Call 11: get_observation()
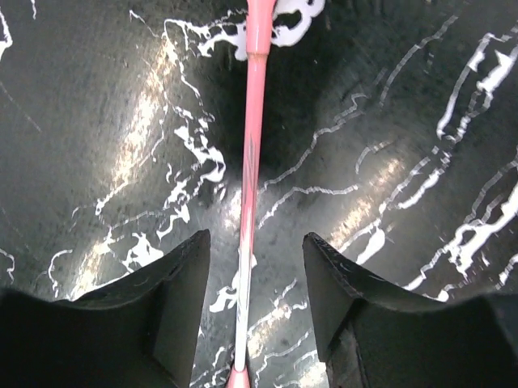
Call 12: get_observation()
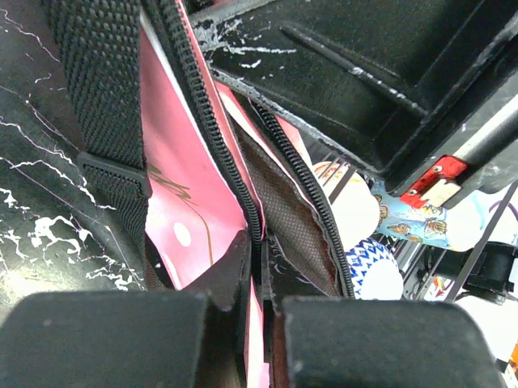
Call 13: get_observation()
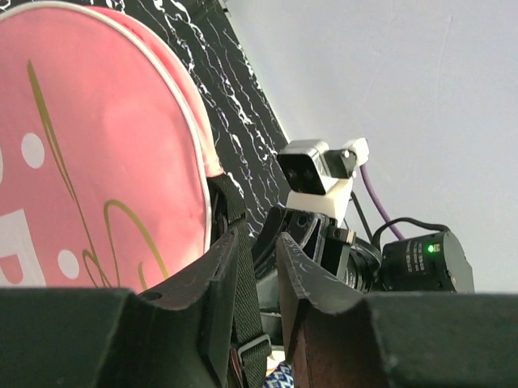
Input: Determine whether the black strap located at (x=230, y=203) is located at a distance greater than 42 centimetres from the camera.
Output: No.
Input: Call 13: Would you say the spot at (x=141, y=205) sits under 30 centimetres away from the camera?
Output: Yes.
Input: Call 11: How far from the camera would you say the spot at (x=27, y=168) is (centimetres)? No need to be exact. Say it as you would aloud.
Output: Fifteen centimetres.
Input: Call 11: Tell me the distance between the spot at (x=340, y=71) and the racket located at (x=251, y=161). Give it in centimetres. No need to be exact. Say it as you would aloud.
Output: Five centimetres.
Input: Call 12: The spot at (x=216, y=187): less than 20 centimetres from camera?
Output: Yes.
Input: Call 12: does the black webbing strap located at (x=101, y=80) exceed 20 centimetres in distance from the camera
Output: No.
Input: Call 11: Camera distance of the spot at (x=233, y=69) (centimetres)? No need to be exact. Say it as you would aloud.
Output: Thirteen centimetres.
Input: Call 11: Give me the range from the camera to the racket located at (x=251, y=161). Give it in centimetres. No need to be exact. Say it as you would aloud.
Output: Fourteen centimetres.
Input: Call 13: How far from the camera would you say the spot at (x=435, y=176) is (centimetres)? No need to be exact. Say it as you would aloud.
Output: Sixty-five centimetres.
